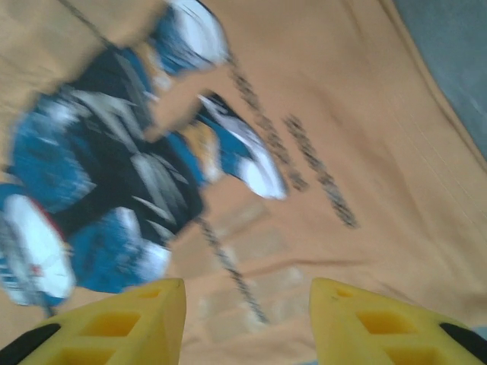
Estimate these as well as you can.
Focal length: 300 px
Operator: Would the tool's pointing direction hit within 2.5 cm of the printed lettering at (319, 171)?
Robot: No.
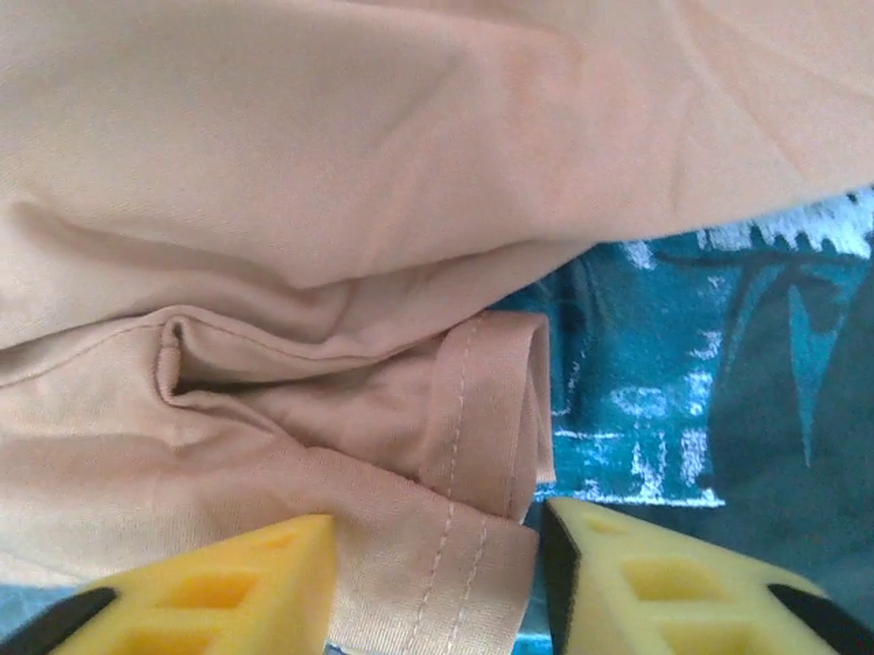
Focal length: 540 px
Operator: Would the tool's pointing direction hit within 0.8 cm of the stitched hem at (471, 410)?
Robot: No.
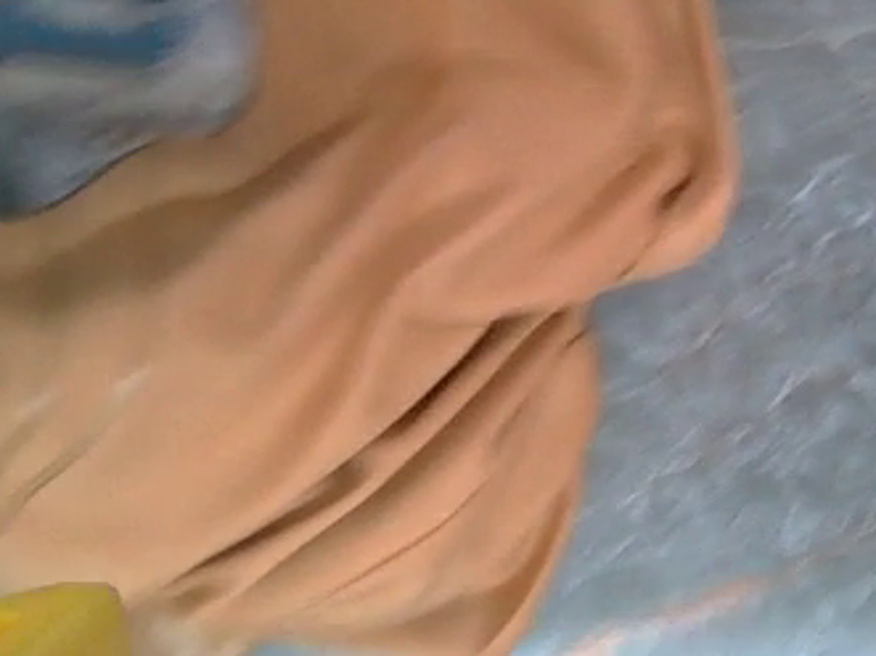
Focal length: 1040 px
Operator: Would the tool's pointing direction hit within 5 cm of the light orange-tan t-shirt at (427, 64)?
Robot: Yes.
